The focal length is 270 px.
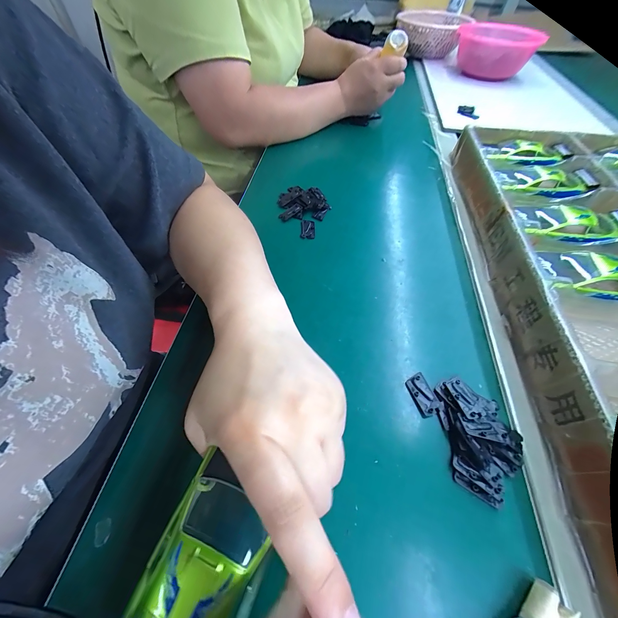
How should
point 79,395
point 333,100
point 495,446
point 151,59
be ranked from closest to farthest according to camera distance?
point 79,395
point 495,446
point 151,59
point 333,100

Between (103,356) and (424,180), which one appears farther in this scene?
(424,180)

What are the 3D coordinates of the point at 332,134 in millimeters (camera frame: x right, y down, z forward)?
(44, -324, 502)

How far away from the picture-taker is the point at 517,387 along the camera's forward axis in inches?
9.27

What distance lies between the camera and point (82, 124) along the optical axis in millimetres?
173

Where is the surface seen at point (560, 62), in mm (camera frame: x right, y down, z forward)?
(616, -605, 662)

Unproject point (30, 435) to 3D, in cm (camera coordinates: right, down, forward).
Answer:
(-16.1, 7.3, 15.6)

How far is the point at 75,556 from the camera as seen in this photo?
172mm

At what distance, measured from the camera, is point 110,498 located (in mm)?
198

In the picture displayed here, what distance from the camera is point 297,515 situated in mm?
96

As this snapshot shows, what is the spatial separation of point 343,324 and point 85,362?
0.204 meters

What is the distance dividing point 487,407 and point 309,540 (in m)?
0.190

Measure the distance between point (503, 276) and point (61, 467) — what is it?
1.309ft

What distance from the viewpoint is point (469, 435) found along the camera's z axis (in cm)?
20.0

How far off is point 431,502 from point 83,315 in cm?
27.6

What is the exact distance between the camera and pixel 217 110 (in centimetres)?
40.8

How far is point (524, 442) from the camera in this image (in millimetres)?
205

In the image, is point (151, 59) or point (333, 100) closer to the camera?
point (151, 59)

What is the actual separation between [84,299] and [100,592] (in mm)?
182

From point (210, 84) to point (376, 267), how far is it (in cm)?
35.5

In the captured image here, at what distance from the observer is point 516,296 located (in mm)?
256

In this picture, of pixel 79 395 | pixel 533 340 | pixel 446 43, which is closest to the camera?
pixel 79 395

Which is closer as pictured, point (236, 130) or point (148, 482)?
point (148, 482)
